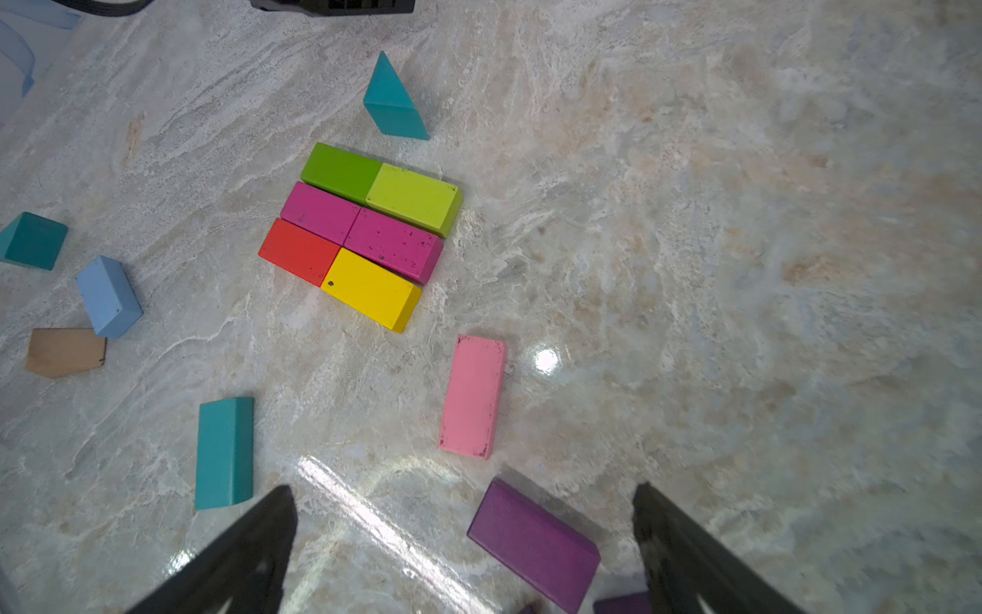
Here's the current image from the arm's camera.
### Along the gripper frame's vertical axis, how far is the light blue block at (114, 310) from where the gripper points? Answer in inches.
down by 1.2 inches

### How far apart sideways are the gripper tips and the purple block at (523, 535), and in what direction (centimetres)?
right by 2.6 centimetres

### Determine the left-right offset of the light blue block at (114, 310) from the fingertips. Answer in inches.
left by 10.8 inches

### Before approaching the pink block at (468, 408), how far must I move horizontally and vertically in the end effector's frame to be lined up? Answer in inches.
left by 0.1 inches, down by 1.7 inches

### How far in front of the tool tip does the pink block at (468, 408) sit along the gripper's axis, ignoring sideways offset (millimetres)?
approximately 84 millimetres

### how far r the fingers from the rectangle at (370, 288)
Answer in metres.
approximately 0.153 metres

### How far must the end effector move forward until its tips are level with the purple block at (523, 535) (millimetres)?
approximately 43 millimetres

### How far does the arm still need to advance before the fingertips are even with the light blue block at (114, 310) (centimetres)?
approximately 16.9 centimetres

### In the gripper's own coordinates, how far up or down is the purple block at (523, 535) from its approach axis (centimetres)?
down by 8.4 centimetres

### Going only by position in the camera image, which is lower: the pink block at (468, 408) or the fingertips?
the fingertips

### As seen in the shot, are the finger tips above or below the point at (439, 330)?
below

